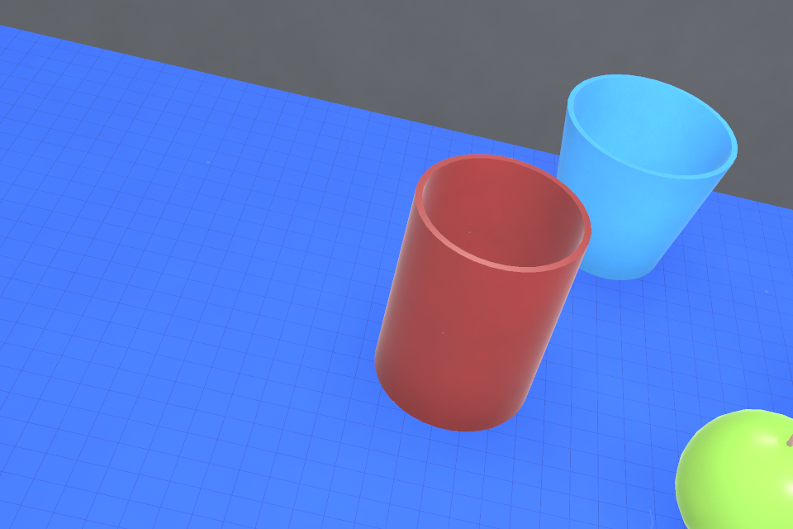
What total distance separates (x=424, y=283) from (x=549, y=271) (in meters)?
0.053

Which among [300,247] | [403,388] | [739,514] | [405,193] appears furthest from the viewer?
[405,193]

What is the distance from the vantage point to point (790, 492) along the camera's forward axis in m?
0.414

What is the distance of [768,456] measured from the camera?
421 mm

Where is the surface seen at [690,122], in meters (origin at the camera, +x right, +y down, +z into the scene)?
(0.160, -0.077, 0.580)

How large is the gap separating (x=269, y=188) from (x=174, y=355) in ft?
0.437

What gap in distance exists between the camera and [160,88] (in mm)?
634

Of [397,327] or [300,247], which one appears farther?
[300,247]

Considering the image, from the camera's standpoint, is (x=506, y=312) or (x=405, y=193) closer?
(x=506, y=312)

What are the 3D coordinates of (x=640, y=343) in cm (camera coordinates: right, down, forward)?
(12.5, 4.0, 54.8)

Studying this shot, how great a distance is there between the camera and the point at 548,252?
48.2cm

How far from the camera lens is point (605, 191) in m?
0.536

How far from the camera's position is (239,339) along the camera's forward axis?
0.500m

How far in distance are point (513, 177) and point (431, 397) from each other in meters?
0.104

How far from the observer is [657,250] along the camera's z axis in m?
0.567

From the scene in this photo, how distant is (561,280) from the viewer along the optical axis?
1.417ft

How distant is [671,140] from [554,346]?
0.143 metres
